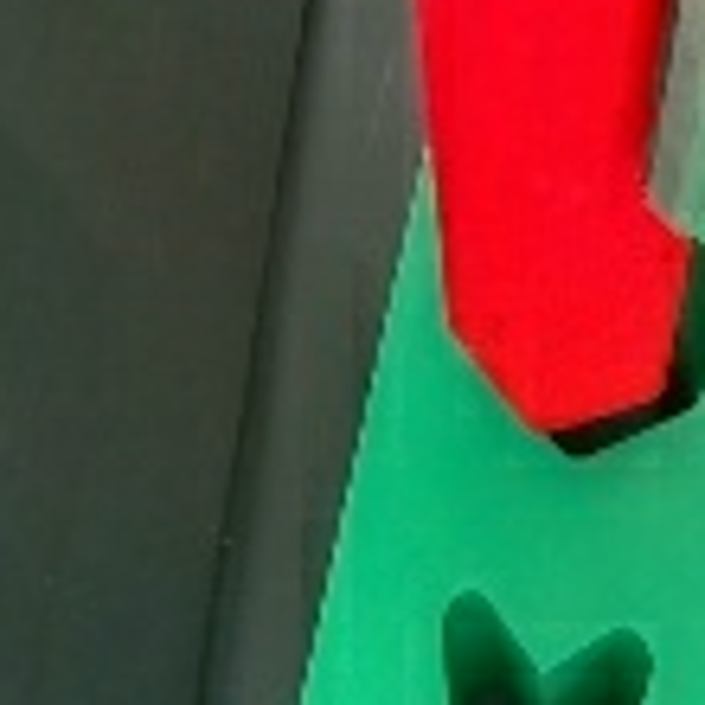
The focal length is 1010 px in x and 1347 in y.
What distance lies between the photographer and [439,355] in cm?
21.4

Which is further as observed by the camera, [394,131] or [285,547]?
[394,131]

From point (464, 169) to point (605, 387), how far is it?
0.047 meters

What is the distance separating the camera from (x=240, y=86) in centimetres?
29.0

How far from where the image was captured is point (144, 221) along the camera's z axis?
10.27 inches

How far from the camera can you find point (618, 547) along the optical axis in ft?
0.630

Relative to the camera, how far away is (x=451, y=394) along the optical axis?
21.0 cm

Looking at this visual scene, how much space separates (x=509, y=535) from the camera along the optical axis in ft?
0.647

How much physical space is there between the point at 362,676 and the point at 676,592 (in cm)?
6.0

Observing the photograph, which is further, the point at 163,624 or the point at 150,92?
the point at 150,92

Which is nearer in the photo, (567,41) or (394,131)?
(567,41)

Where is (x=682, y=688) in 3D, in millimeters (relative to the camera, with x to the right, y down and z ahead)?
(60, 46, 181)

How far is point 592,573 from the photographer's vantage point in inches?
7.53

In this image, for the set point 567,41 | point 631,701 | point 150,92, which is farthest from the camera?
point 150,92

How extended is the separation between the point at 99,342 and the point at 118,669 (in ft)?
0.183

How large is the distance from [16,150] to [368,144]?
10.2 centimetres

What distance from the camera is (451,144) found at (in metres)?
0.154

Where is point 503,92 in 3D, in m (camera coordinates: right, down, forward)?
(0.021, -0.027, 0.136)

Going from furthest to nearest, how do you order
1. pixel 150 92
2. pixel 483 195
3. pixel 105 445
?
pixel 150 92 → pixel 105 445 → pixel 483 195

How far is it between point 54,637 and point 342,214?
0.116 metres

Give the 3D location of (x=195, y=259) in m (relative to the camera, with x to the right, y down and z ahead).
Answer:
(-0.040, -0.019, 0.268)

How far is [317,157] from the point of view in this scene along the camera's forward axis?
0.991ft

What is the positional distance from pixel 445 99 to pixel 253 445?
0.137 meters
